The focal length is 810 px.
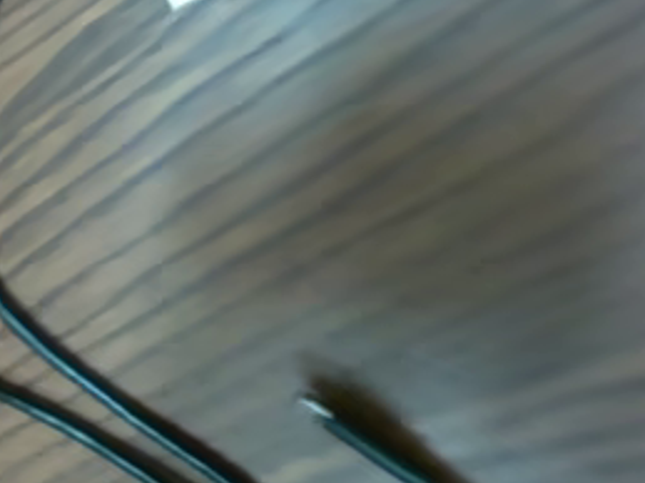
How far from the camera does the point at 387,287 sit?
0.197 meters

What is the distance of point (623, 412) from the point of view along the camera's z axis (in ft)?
0.650

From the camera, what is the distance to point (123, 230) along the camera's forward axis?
0.199m

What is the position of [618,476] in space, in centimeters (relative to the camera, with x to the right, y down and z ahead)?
(6.5, 5.3, 20.1)

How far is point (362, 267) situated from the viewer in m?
0.196

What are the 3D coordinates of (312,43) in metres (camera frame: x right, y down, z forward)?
(-0.003, -0.045, 0.186)

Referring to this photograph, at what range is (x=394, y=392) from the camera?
20.2cm

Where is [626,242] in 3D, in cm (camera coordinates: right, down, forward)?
(6.3, 0.0, 19.0)

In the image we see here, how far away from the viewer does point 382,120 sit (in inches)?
7.43

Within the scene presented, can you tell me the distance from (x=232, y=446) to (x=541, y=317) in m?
0.081

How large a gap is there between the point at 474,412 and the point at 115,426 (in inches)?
3.57

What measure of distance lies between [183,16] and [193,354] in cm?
8.4

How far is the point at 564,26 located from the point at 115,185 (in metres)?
0.107

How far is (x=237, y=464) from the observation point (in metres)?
0.210

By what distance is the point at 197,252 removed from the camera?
0.652 feet

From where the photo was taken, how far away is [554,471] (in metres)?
0.202

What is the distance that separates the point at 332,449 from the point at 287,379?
21 millimetres
